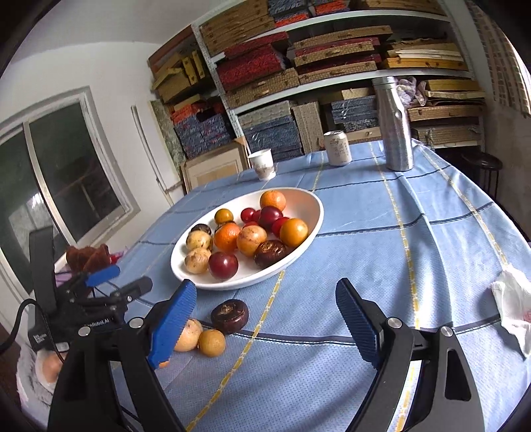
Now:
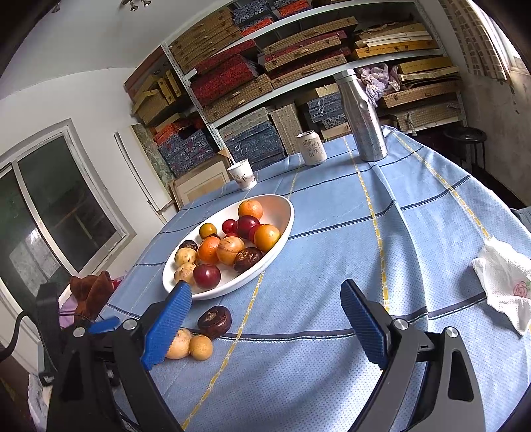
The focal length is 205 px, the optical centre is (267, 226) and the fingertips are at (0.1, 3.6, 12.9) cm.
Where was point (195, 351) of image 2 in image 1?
[206, 346]
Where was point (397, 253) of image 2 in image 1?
[426, 266]
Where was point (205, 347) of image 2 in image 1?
[218, 344]
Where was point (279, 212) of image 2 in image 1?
[306, 208]
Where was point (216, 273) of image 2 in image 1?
[234, 263]
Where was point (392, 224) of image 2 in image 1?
[421, 237]
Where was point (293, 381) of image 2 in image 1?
[318, 388]
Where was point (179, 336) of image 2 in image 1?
[190, 327]
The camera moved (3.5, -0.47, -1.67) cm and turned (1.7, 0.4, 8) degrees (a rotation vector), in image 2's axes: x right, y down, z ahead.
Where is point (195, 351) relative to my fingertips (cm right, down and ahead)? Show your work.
Match in image 1: (206, 346)
Lens distortion: too large to triangulate
Estimated depth: about 18.0 cm
Right of the camera: about -7.7 cm
Down from the camera: about 13.4 cm
From the fingertips = (right, down, depth) - fingertips = (-7.7, 13.4, 18.0) - (0.1, 3.6, 12.9) = (-7.8, 9.8, 5.1) cm
Between the fingers? no
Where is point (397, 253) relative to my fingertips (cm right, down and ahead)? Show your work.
Match in image 1: (426, 266)
Lens distortion: too large to triangulate
Estimated depth: about 18.3 cm
Right of the camera: about 13.7 cm
Down from the camera: about 2.8 cm
From the fingertips = (right, down, depth) - fingertips = (13.7, 2.8, 18.3) - (0.1, 3.6, 12.9) = (13.6, -0.8, 5.4) cm
Between the fingers? no
